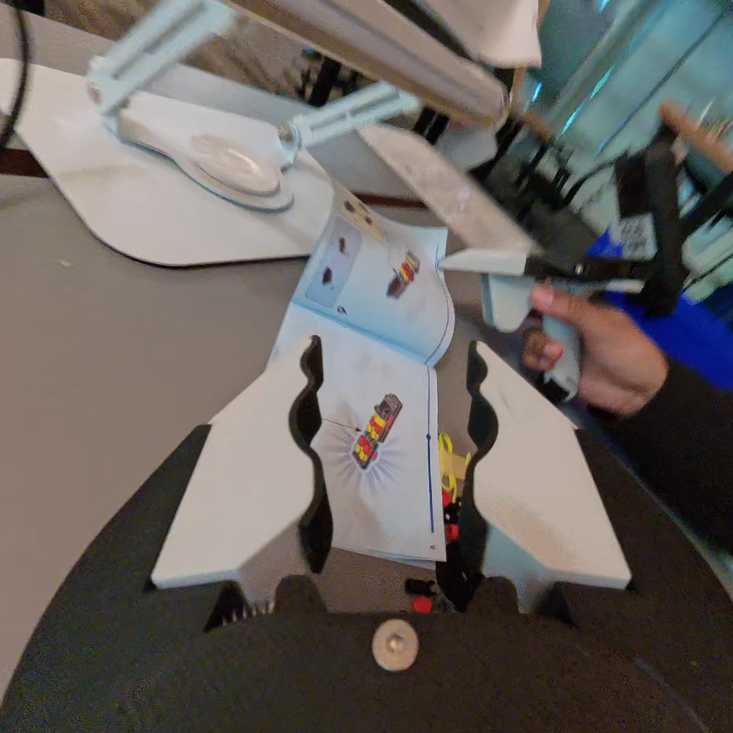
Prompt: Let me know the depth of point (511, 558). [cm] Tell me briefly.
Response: Point (511, 558) appears at a camera distance of 6.4 cm.

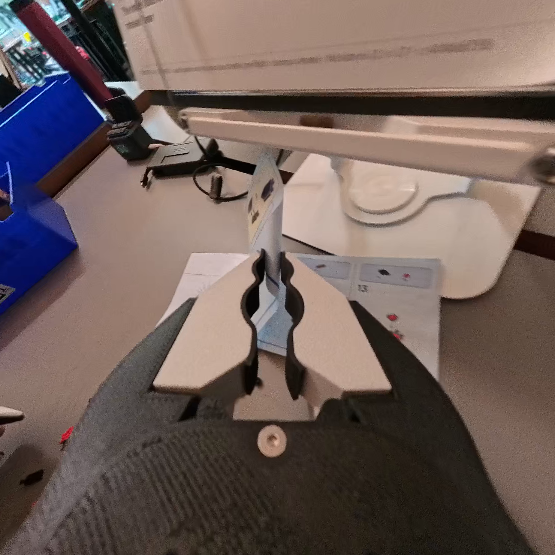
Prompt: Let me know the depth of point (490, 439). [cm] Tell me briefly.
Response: Point (490, 439) appears at a camera distance of 14.9 cm.

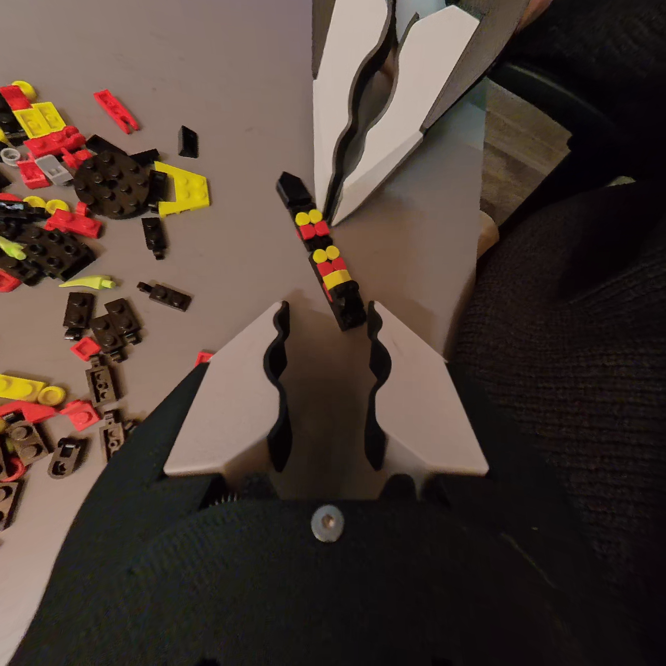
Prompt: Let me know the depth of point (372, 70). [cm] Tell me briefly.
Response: Point (372, 70) appears at a camera distance of 14.1 cm.

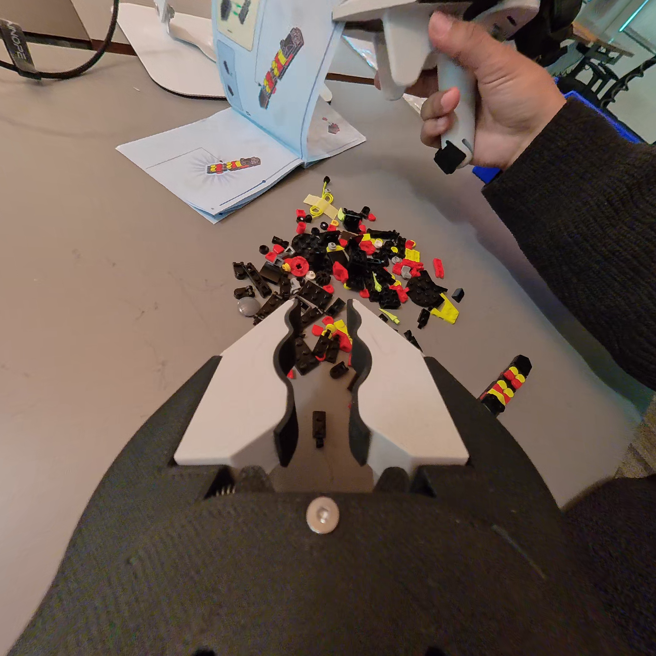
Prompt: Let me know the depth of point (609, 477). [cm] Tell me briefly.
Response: Point (609, 477) appears at a camera distance of 23.9 cm.

